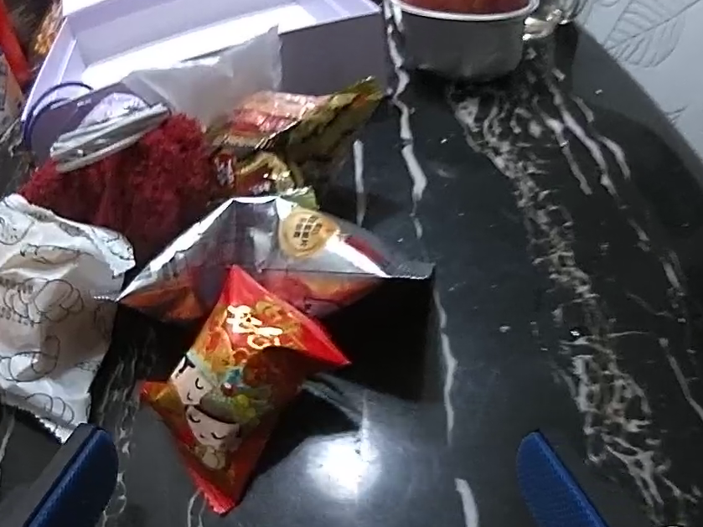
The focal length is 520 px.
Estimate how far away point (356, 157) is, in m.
0.272
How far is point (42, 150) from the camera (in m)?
0.257
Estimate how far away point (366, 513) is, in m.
0.151
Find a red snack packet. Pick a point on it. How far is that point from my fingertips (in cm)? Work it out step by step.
Where the fingertips would meet: pixel (323, 421), depth ≈ 12.9 cm
Red snack packet: pixel (255, 348), depth ≈ 15.3 cm
Forward = object depth − fingertip depth = 15.3 − 12.9 = 2.4 cm
Right of the fingertips ≈ -2.0 cm
Down from the fingertips ≈ -1.6 cm
Straight-line distance = √(forward² + right² + down²) = √(2.4² + (-2.0)² + (-1.6)²) = 3.5 cm
